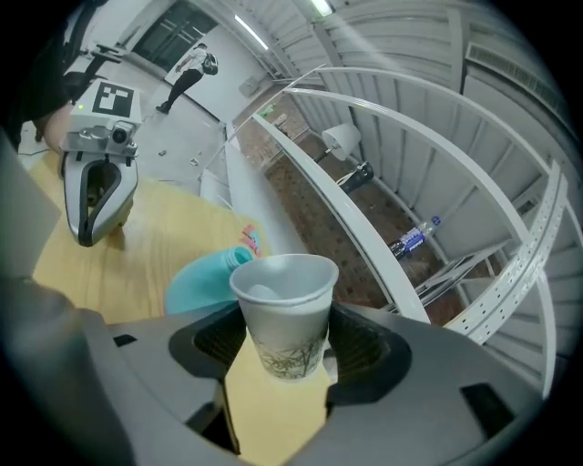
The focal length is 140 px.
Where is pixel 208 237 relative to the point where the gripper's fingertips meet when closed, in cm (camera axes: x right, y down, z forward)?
(-16.8, -4.7, 16.9)

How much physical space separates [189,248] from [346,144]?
0.87 m

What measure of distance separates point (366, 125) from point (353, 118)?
104 millimetres

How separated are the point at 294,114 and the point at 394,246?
260.8 centimetres

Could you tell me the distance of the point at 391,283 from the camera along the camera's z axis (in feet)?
0.86

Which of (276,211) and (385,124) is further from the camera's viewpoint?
(276,211)

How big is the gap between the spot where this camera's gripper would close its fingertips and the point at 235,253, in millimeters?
57

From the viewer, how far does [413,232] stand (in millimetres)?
355

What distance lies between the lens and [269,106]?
1062 mm

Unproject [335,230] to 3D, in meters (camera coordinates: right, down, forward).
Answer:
(0.373, -0.028, 1.056)

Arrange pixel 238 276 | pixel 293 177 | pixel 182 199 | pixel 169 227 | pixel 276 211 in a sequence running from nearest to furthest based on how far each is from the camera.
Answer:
pixel 238 276 < pixel 169 227 < pixel 182 199 < pixel 276 211 < pixel 293 177

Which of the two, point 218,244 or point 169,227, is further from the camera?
point 218,244

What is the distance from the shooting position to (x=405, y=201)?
75.1cm

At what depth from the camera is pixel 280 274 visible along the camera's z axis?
106mm

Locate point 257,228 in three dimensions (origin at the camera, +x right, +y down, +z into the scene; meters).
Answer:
(-0.106, -0.018, 0.460)

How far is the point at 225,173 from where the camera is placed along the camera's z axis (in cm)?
215.2

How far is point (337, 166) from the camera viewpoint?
3.964ft

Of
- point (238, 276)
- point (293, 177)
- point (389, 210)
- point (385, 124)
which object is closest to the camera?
point (238, 276)

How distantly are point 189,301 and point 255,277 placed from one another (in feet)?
0.28

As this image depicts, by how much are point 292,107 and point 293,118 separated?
0.46 m

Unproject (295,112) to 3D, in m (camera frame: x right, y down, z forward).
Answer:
(0.122, -2.113, 1.921)

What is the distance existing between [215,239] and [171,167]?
1634 mm

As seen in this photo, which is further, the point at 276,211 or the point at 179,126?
the point at 179,126

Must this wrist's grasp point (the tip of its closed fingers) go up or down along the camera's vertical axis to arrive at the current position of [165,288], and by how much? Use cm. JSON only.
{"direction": "down", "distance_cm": 2.6}

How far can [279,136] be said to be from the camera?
2.310 feet

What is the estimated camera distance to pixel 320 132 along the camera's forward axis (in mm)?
1289

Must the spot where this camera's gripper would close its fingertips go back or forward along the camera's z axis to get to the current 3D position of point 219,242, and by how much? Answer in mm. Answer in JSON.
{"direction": "forward", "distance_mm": 187}
